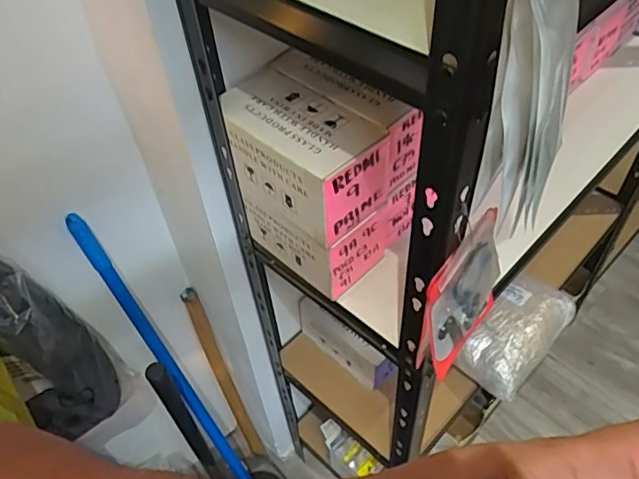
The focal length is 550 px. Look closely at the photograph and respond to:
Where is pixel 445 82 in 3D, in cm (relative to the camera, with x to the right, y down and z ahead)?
(7.6, -9.5, 33.2)

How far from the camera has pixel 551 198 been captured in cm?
70.1

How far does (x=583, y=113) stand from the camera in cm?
81.1

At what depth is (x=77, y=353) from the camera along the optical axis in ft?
2.502

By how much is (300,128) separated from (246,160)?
0.074 meters

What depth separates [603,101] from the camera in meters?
0.839

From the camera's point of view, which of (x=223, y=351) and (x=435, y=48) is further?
(x=223, y=351)

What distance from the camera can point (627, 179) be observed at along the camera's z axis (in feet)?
3.706

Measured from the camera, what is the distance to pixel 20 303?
24.69 inches

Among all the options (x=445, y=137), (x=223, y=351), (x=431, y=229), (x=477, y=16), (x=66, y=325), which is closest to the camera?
(x=477, y=16)

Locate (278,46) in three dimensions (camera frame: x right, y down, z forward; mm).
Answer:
(-45, -213, 609)

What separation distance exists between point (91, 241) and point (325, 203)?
39.0 cm

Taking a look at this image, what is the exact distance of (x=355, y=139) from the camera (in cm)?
52.8

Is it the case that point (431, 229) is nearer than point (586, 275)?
Yes

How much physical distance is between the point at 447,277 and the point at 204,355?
709mm

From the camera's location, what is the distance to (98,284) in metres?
0.779

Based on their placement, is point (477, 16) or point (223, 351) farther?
point (223, 351)

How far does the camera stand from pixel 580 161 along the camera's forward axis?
0.745m

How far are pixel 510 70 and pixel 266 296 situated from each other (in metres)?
0.590

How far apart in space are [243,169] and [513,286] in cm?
55.2

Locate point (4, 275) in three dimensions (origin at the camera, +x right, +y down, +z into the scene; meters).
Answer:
(-0.345, 0.039, 0.606)

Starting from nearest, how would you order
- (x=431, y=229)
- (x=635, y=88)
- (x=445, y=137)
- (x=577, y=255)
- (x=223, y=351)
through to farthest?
(x=445, y=137), (x=431, y=229), (x=635, y=88), (x=223, y=351), (x=577, y=255)

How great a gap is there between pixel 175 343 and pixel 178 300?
0.103 m
